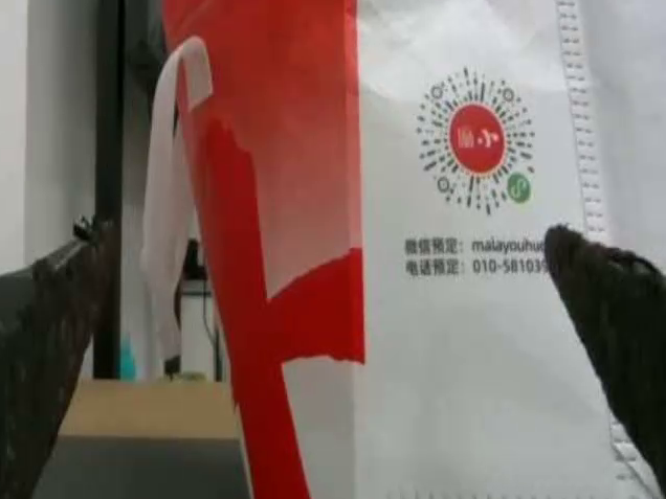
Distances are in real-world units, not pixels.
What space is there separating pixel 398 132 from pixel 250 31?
0.082 m

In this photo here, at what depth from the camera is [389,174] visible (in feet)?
0.673

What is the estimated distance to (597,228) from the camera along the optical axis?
209 millimetres

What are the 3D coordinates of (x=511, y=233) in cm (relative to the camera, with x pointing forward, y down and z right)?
(20.4, -0.5, 6.8)

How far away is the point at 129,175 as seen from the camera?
3.538ft

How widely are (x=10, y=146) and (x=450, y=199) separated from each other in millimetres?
862

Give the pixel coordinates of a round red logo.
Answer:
[478,139]

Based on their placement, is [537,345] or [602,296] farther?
[537,345]

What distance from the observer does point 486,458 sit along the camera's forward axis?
19.8 centimetres

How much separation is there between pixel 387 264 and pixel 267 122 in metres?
0.074

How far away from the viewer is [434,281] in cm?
20.1

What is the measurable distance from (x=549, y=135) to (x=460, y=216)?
0.046 metres

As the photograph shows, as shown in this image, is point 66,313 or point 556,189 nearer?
point 66,313

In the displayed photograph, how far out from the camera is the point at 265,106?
0.229 m

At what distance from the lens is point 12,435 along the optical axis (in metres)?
0.076

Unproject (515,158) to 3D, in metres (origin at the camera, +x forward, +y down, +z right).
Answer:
(0.210, -0.027, 0.072)

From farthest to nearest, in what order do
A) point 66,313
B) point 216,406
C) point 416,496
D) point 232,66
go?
point 216,406, point 232,66, point 416,496, point 66,313

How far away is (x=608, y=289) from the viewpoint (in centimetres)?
10.4
